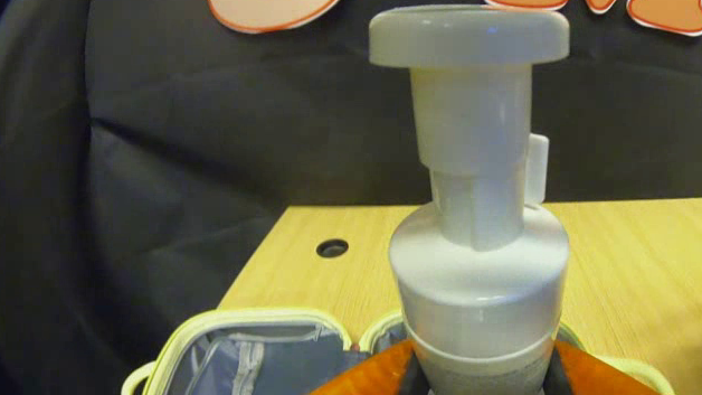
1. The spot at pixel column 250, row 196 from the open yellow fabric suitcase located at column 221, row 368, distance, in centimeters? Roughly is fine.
It comes to 44cm.
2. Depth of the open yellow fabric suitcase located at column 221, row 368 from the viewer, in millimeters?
386mm.
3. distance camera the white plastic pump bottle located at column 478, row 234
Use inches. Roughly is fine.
About 3in from the camera.
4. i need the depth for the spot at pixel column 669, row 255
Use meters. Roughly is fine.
Looks like 0.42m.
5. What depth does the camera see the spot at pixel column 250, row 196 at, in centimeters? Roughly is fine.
Maybe 76cm.
